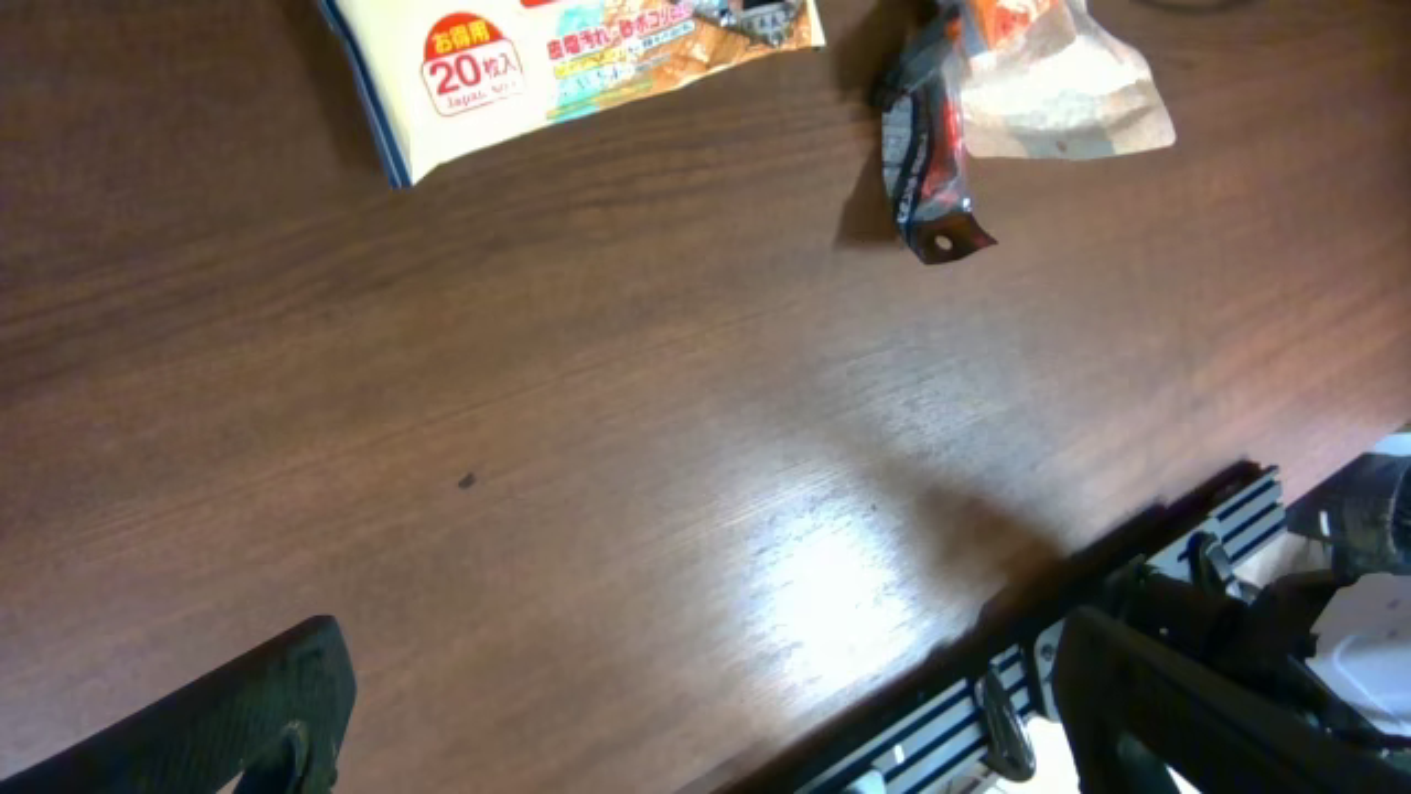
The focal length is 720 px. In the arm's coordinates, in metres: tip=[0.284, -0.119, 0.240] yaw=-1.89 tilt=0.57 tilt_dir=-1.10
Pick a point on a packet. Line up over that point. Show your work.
Packet: pixel (477, 69)
Going straight down, the gripper lands at: (473, 438)
Offset right in the picture ≈ -0.003 m
Offset up in the picture ≈ 0.152 m
Picture right, in the arm's axes = (cos(yaw), sin(yaw)) = (cos(-1.89), sin(-1.89)) = (-0.314, -0.949)
Picture up, in the arm's axes = (-sin(yaw), cos(yaw)) = (0.949, -0.314)
Move = offset right × picture right + offset up × picture up = -0.003 × (-0.314, -0.949) + 0.152 × (0.949, -0.314) = (0.145, -0.045) m
Goal = tip + move = (0.284, -0.119) + (0.145, -0.045) = (0.429, -0.164) m
Distance to move = √(0.145² + (-0.045)²) = 0.152 m
Lined up to begin with (within 0.02 m)? 0.152 ≥ 0.02, so no
